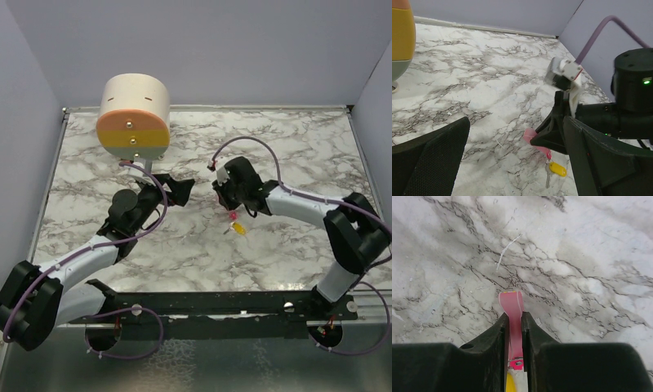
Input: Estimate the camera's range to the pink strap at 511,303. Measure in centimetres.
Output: about 12.3 centimeters
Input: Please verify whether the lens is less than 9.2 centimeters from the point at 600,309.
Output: no
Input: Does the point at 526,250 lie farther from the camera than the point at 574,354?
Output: yes
